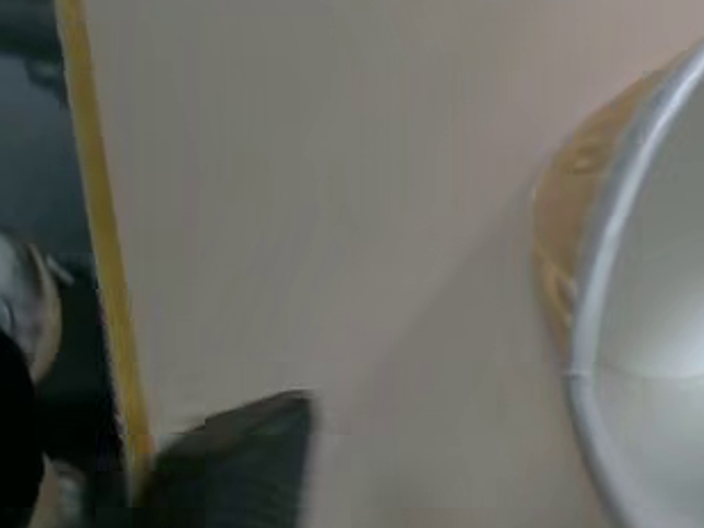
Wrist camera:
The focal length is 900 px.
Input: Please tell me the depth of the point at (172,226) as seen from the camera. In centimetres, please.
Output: Estimated at 16.8 centimetres.
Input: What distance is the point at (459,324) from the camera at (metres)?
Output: The point at (459,324) sits about 0.168 metres away.
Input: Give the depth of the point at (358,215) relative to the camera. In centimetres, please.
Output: That's 16.7 centimetres.
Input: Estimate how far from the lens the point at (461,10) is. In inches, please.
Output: Depth: 6.4 inches.
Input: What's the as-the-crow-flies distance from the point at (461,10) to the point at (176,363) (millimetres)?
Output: Best guess: 82 millimetres.
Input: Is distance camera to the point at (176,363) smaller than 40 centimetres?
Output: yes
